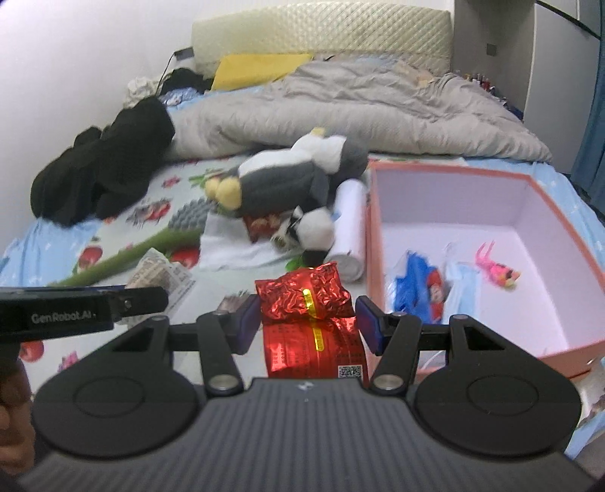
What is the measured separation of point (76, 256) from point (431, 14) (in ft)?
7.191

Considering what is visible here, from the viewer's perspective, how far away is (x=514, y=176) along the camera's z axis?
0.389 m

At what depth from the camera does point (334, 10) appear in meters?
1.407

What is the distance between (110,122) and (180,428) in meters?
2.052

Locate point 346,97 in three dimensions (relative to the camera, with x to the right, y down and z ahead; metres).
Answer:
(0.134, -0.458, 0.864)

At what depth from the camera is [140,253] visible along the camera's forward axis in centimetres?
44.6

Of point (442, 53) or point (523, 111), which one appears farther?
point (442, 53)

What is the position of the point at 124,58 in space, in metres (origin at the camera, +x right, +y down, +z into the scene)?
(-1.293, -1.248, 1.385)

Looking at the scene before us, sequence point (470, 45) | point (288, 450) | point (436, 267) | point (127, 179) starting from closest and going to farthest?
point (288, 450) → point (436, 267) → point (127, 179) → point (470, 45)

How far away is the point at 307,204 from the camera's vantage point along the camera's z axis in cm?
38.1

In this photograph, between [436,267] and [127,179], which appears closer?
[436,267]

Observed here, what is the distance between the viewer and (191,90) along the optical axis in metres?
1.549

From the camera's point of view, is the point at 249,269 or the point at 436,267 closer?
the point at 436,267

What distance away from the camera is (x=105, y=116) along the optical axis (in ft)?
4.497

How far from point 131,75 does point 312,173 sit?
1.959 meters

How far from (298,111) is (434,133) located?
0.359 metres

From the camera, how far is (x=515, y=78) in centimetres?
127.0

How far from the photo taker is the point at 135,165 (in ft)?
2.009

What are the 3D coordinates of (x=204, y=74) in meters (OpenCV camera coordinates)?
(-0.742, -1.153, 1.708)

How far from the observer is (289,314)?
0.443ft

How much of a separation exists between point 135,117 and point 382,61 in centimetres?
98.1

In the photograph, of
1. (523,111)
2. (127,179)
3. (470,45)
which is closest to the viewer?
(127,179)

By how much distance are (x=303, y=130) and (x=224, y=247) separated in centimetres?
38.2
